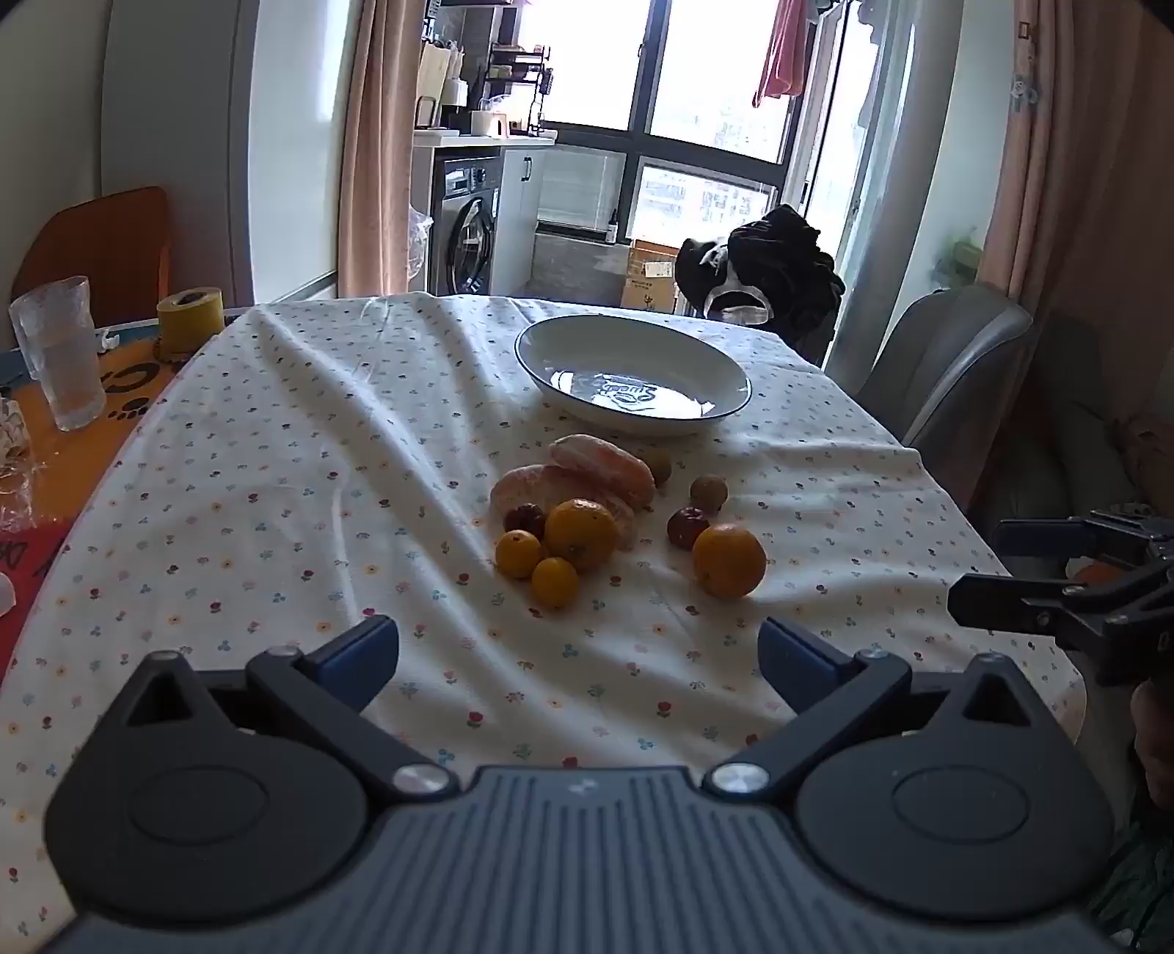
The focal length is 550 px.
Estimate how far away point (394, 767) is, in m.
0.061
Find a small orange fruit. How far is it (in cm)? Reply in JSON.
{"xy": [727, 555], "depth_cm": 28.5}
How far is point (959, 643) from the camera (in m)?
0.287
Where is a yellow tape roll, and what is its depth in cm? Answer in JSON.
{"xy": [189, 316], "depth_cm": 44.3}
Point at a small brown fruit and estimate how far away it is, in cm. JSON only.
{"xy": [687, 525], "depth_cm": 32.6}
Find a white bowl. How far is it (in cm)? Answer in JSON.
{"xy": [629, 376], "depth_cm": 50.3}
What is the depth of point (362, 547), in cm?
29.1
